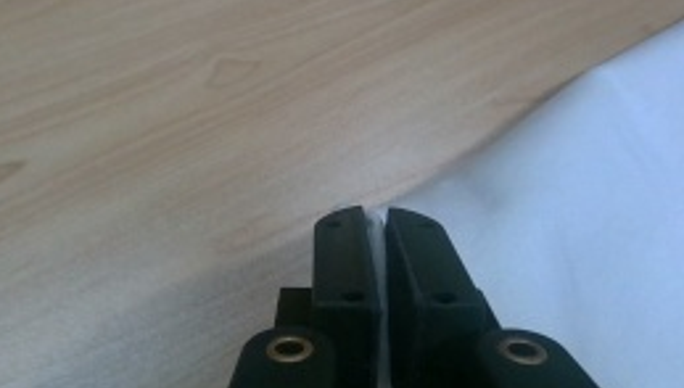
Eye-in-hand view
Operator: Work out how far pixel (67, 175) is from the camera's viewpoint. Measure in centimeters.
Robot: It's about 16.6 centimeters away.
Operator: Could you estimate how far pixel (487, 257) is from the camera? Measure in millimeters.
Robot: It's about 169 millimeters away.
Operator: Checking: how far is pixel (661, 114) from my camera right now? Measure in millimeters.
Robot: Around 219 millimeters.
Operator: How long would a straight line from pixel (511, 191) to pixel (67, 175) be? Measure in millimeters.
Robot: Approximately 136 millimeters.
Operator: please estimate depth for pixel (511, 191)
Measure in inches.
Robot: Approximately 7.2 inches.
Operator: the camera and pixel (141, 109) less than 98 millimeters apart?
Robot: nope
